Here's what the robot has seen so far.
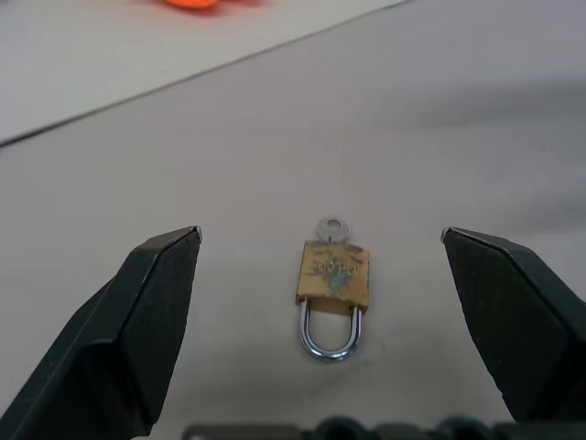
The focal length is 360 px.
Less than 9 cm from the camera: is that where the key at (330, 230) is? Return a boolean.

False

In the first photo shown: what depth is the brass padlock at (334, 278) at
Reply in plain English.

The camera is 12.2 cm from the brass padlock at (334, 278).

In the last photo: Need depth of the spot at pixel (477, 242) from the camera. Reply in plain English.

It's 8.6 cm away.

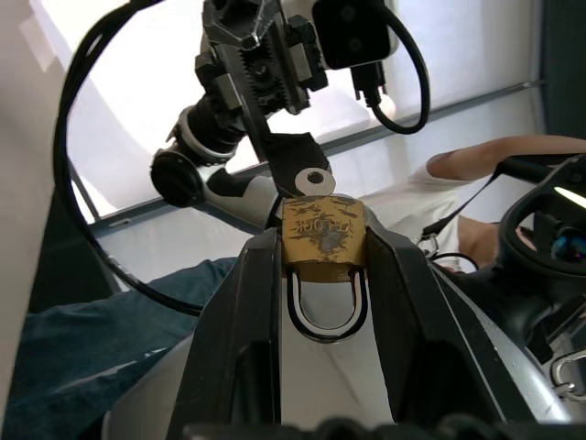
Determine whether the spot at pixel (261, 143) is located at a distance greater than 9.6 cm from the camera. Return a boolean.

True

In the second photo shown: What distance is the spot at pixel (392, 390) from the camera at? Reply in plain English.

I'd say 7.5 cm.

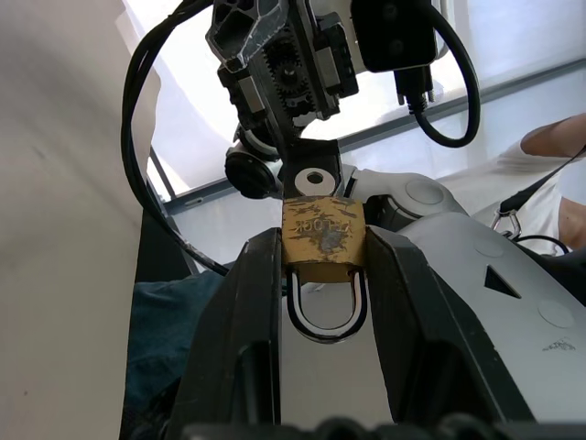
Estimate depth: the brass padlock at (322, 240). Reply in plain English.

Somewhere near 9.4 cm.

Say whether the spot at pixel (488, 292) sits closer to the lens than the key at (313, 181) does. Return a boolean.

False

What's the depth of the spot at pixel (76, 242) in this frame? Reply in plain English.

The camera is 22.1 cm from the spot at pixel (76, 242).

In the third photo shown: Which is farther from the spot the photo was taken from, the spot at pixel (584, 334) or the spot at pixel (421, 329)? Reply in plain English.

The more distant is the spot at pixel (584, 334).

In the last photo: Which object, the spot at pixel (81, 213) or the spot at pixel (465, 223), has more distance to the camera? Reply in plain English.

I'd go with the spot at pixel (465, 223).

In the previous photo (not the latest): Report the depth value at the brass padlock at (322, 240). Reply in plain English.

Around 9.8 cm.

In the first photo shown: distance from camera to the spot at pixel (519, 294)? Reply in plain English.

Roughly 7.0 cm.

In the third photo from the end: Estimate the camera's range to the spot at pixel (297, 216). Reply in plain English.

15.0 cm, roughly.

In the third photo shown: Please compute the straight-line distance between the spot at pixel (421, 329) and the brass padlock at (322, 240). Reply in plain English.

Roughly 3.8 cm in a straight line.

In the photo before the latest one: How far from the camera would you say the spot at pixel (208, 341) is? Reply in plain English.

About 6.5 cm.

